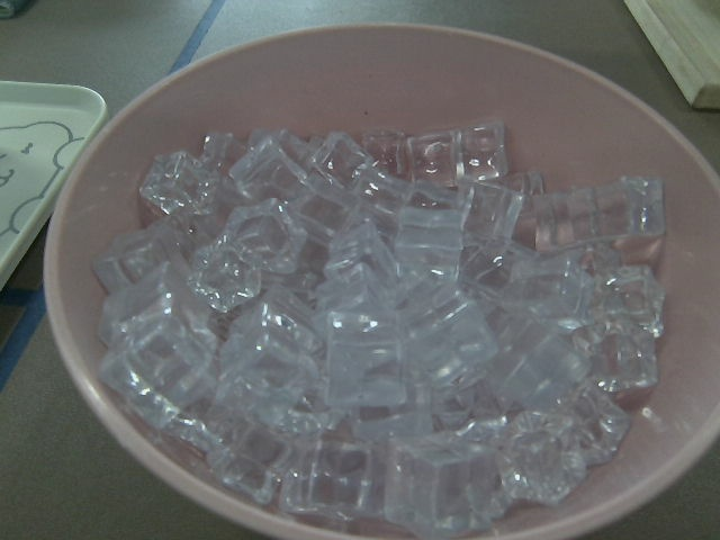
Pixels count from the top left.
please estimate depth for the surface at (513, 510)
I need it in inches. Depth: 5.6 inches.
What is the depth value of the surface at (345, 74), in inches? About 8.8 inches.
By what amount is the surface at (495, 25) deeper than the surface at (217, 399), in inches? The surface at (495, 25) is farther by 10.8 inches.
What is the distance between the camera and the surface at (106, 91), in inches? About 13.7 inches.
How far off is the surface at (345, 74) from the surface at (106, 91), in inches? Looks like 8.2 inches.
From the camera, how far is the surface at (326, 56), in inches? Roughly 8.6 inches from the viewpoint.
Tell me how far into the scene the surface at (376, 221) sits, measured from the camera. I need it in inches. Roughly 8.2 inches.
